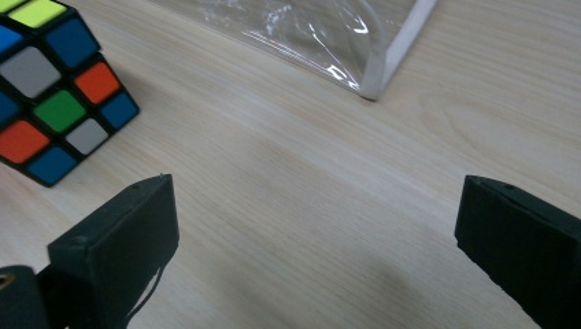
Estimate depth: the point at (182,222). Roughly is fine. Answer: About 13 cm
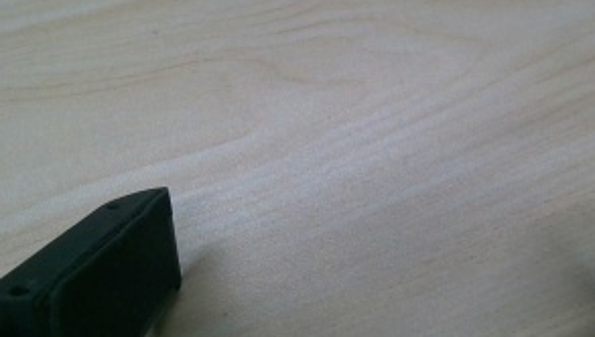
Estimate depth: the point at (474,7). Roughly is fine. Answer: About 13 cm
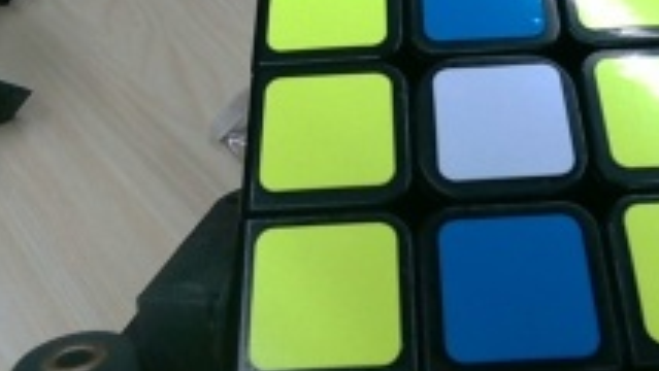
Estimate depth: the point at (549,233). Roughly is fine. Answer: About 7 cm
